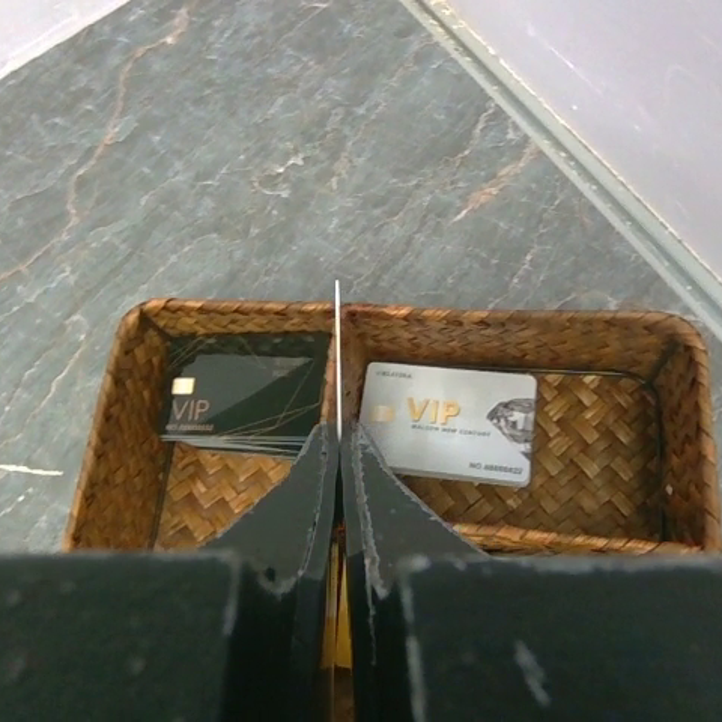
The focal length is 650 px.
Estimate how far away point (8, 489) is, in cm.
38.1
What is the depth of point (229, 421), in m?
0.32
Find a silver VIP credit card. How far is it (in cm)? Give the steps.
Pixel: (445, 417)
Edge pixels: (360, 417), (533, 431)
Apparent span = √((533 − 360)² + (431 − 417)²) = 174 px
Real span ≈ 8.6 cm
Distance = focal length × real span / apparent span = 650 × 8.6 / 174 = 32.1 cm
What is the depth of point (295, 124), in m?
0.44
